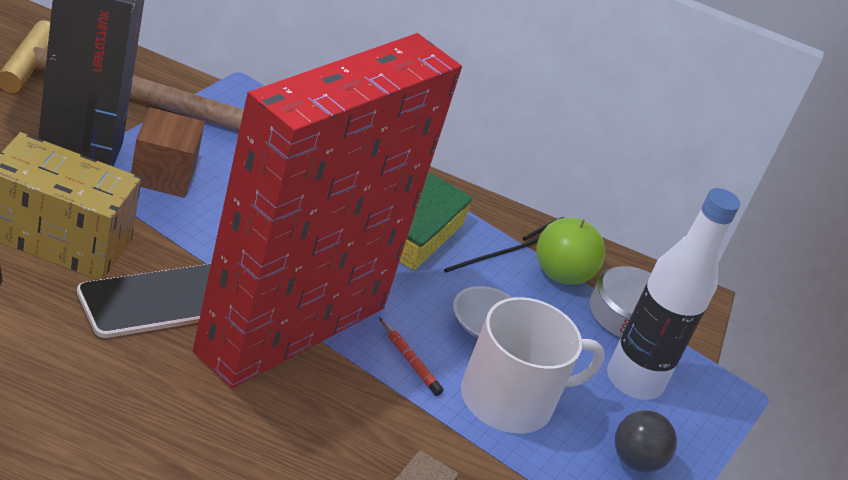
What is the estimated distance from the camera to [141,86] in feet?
5.02

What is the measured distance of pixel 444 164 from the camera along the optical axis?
201.6 cm

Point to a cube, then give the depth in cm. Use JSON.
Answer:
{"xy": [167, 151], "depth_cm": 141.1}

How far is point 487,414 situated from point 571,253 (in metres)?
0.23

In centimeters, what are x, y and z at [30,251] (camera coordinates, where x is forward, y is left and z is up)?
(132.8, 36.6, -1.1)

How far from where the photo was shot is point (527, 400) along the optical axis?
50.53 inches

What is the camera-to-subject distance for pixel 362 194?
1223 millimetres

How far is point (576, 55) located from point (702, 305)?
0.62 meters

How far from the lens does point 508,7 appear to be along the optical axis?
1.85m

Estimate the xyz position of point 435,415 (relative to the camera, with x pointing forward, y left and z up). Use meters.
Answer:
(1.303, -0.010, -0.160)

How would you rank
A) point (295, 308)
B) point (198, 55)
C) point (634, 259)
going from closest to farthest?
point (295, 308) → point (634, 259) → point (198, 55)

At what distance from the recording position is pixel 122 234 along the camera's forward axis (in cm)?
133.8

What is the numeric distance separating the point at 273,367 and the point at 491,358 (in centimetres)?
19.9

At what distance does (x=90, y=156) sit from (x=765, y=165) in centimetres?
89.4

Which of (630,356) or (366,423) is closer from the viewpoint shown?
(366,423)

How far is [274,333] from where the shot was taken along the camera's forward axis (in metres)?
1.26

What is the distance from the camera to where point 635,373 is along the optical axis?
1372mm

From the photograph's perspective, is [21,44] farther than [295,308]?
Yes
